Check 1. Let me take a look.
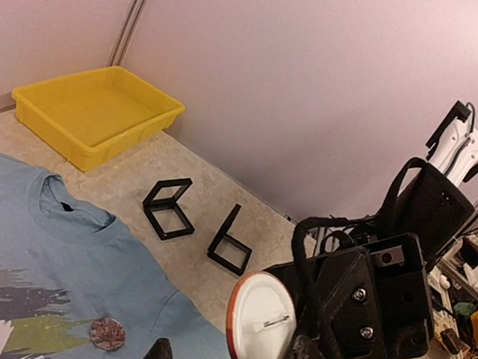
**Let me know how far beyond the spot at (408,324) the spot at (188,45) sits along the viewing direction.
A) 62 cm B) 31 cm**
A)

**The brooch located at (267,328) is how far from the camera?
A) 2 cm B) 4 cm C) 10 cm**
C)

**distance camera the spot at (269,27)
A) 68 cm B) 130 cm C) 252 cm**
A)

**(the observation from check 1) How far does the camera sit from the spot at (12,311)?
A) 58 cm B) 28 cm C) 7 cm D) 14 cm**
B)

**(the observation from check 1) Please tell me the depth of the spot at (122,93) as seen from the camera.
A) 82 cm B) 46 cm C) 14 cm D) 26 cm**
A)

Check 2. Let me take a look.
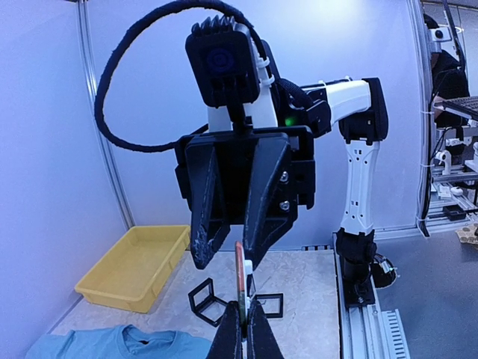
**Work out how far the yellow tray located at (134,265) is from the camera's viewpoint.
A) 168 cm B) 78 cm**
B)

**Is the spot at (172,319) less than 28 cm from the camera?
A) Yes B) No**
B)

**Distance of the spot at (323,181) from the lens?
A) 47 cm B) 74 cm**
B)

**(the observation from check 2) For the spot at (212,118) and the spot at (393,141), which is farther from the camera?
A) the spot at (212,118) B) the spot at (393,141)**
B)

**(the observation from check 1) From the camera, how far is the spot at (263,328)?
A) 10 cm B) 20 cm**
A)

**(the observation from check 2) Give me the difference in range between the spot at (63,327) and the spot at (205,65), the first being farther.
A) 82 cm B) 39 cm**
B)

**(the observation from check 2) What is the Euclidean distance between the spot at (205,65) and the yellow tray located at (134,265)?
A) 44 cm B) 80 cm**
B)

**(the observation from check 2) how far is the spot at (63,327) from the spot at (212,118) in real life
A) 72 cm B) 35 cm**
A)

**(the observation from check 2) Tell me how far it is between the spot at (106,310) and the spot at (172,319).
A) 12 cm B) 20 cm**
B)

